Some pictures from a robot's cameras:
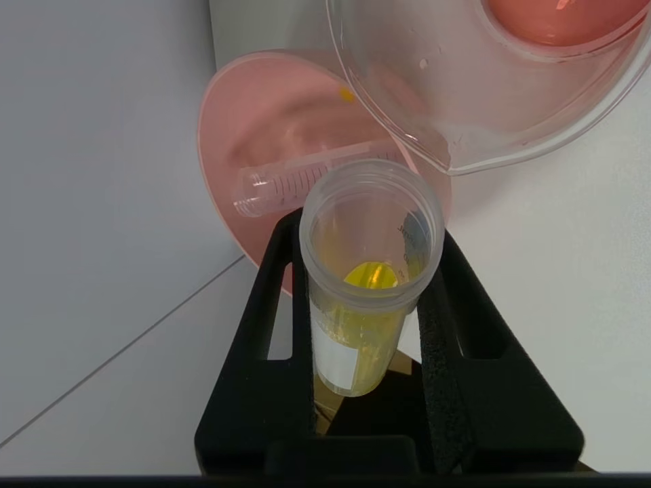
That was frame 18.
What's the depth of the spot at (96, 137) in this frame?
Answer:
The z-distance from the camera to the spot at (96, 137) is 26.7 cm.
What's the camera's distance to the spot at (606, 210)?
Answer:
Measured from the camera, the spot at (606, 210) is 20.9 cm away.
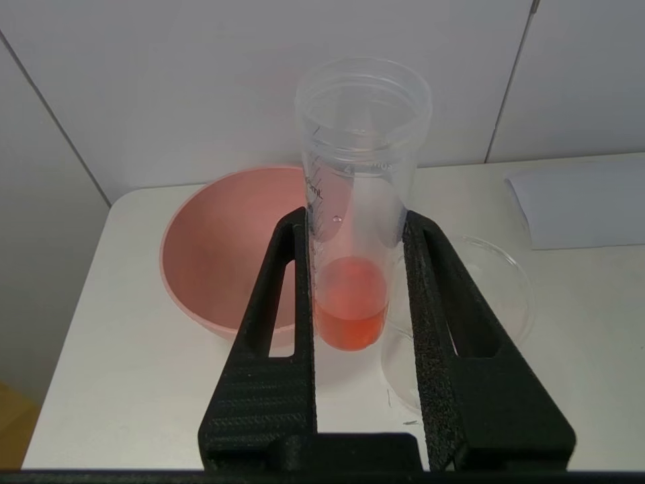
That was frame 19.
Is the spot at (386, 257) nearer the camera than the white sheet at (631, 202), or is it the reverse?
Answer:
Measured from the camera, the closer of the spot at (386, 257) and the white sheet at (631, 202) is the spot at (386, 257).
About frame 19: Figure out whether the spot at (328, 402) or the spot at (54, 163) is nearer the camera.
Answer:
In the depth comparison of the spot at (54, 163) and the spot at (328, 402), the closer one is the spot at (328, 402).
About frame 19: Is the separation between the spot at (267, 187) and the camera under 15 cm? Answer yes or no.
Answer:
no
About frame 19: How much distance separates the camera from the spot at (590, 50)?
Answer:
The distance from the camera to the spot at (590, 50) comes out to 35.7 cm.
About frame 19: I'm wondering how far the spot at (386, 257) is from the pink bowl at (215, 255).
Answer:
The segment joining the pink bowl at (215, 255) and the spot at (386, 257) has a length of 25.7 cm.
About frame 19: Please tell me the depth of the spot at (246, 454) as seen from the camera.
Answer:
The estimated depth of the spot at (246, 454) from the camera is 6.7 cm.
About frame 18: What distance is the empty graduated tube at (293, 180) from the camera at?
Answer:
From where the picture was taken, the empty graduated tube at (293, 180) is about 25.8 cm away.
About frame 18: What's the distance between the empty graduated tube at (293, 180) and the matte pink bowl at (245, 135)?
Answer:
As the crow flies, the empty graduated tube at (293, 180) to the matte pink bowl at (245, 135) is 4.1 cm.
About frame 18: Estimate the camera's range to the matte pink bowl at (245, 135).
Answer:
The matte pink bowl at (245, 135) has a depth from the camera of 26.5 cm.
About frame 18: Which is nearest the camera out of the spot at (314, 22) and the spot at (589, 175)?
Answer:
In the comparison between the spot at (314, 22) and the spot at (589, 175), the closer to the camera is the spot at (589, 175).
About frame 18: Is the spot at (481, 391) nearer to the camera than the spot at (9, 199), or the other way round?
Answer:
Between the spot at (481, 391) and the spot at (9, 199), the nearer to the camera turns out to be the spot at (481, 391).
